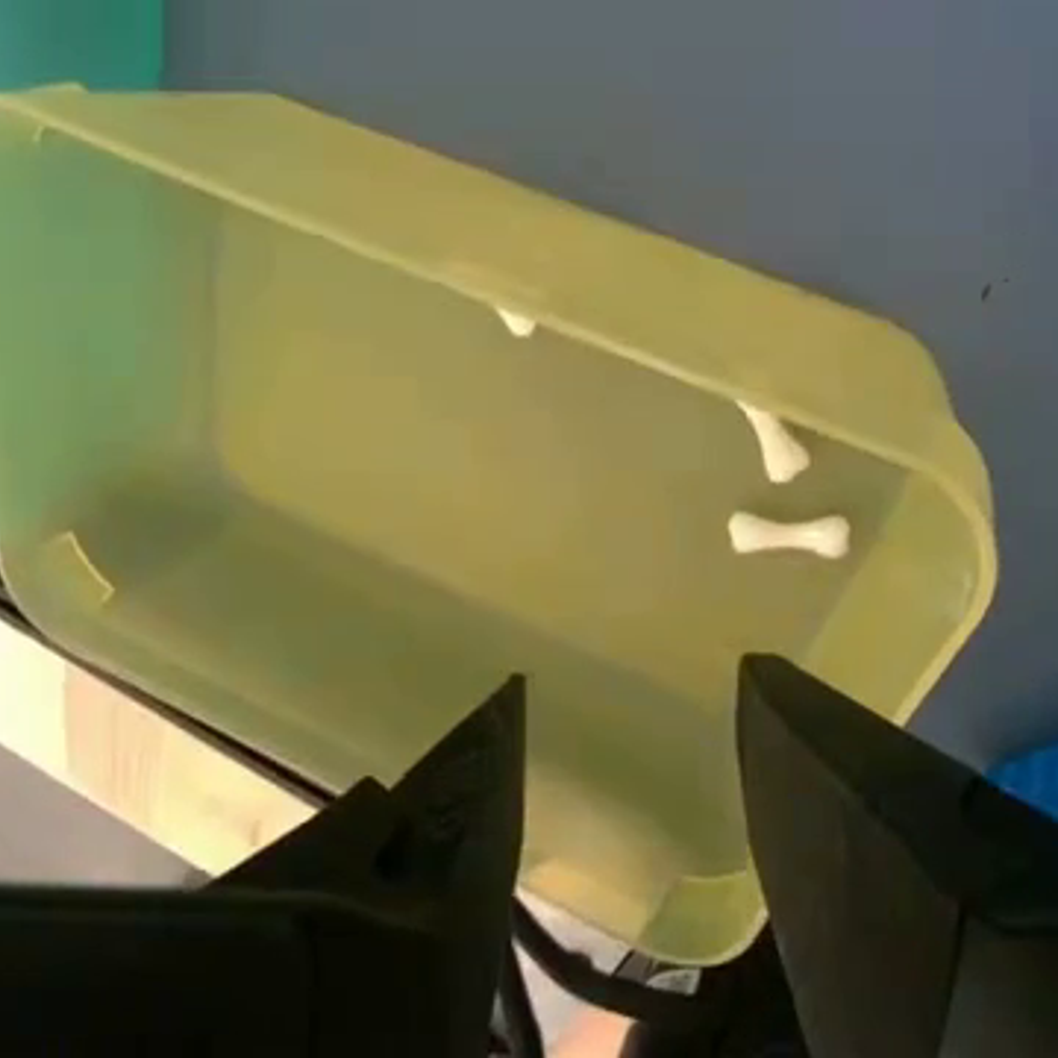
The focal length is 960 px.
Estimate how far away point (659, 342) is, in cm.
13.3
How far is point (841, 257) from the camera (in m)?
0.176
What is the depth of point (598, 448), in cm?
21.6
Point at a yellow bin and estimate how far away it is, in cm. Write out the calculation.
Pixel: (357, 380)
Edges: (262, 751), (550, 199)
Apparent span = √((550 - 262)² + (751 - 199)²) = 623 px
True span ≈ 14.0 cm
Depth = focal length · true span / apparent span = 960 · 14.0 / 623 = 21.6 cm
